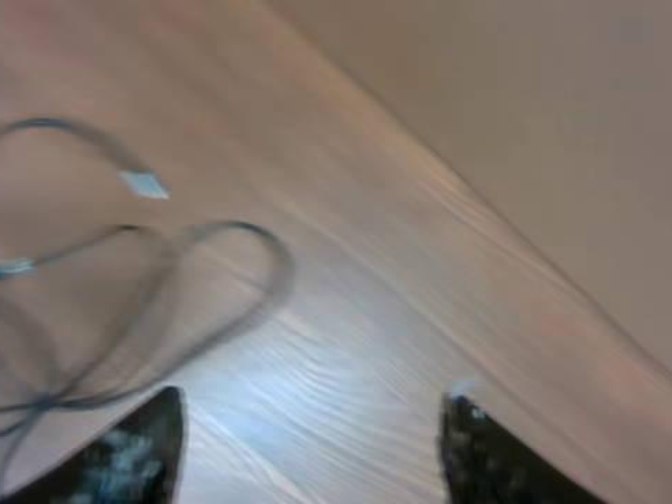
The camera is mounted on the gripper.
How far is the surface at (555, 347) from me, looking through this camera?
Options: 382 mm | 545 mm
545 mm
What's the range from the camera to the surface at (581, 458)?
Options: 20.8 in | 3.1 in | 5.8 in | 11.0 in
20.8 in
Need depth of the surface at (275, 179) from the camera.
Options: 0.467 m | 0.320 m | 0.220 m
0.467 m
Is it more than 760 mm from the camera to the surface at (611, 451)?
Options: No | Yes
No
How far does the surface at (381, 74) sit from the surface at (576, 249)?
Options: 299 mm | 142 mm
299 mm
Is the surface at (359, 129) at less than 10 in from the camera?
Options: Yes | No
No
